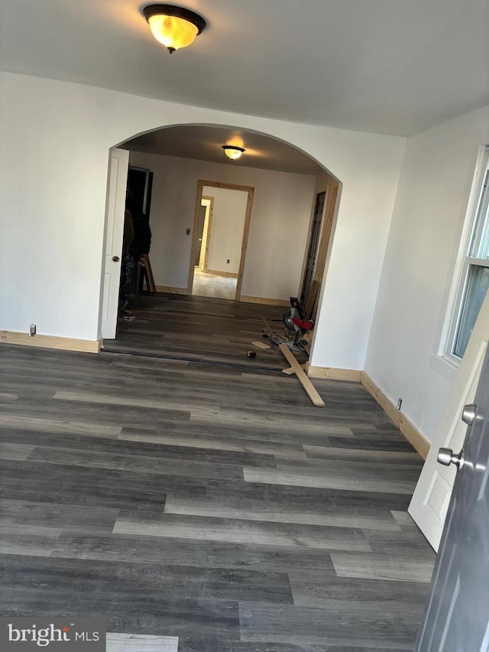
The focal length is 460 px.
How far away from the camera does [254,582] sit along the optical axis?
2.02 m

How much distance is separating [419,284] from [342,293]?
3.57 ft

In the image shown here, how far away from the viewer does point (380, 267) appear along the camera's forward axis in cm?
488

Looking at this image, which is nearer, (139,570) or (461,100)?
(139,570)

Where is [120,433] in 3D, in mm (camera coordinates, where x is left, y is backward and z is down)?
(864, -3186, 750)

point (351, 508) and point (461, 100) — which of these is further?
point (461, 100)

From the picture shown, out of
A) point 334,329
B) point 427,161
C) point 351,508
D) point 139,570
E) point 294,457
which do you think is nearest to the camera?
point 139,570

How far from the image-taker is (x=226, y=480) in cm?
279

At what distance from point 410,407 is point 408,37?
2672mm

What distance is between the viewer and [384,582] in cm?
212

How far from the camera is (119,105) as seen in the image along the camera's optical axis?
4.34 metres

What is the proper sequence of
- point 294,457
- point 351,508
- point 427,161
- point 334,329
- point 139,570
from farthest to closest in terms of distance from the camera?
point 334,329 → point 427,161 → point 294,457 → point 351,508 → point 139,570

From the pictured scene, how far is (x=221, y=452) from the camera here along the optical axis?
3.12 meters

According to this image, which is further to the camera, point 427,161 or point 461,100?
point 427,161

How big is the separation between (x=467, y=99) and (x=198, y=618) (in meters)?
3.50

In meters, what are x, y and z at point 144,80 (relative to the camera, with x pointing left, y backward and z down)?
(0.82, -3.77, -2.02)

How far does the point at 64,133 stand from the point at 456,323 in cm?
389

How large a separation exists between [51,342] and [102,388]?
3.96 ft

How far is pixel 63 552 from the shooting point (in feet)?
6.70

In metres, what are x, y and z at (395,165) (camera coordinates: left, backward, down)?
(-1.54, -4.68, -1.64)

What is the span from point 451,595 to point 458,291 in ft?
9.04

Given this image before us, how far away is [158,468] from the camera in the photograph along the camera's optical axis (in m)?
2.81

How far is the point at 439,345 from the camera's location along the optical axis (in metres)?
3.47
